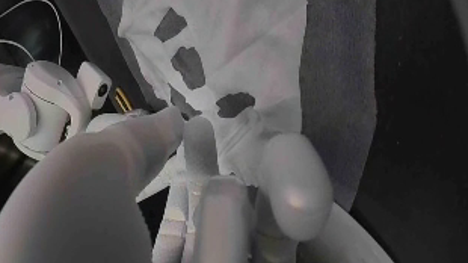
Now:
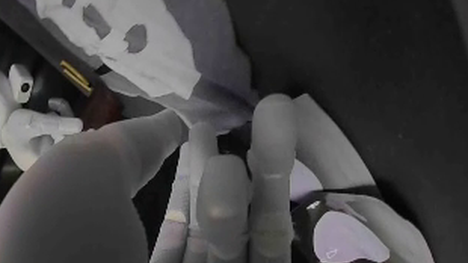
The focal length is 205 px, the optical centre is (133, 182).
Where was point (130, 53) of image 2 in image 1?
[217, 116]
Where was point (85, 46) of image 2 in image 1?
[157, 86]
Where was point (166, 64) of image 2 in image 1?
[260, 151]
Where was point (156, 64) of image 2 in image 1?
[243, 140]
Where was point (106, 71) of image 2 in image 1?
hidden
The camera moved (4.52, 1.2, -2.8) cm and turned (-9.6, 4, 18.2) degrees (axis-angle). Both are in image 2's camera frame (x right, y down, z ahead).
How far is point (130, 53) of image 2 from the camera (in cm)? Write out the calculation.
In image 1: (217, 116)
Lens distortion: too large to triangulate
Depth by eye ≈ 19.5 cm
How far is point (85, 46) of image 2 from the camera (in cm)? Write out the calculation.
In image 1: (157, 86)
Lens distortion: too large to triangulate
Depth by eye ≈ 25.9 cm
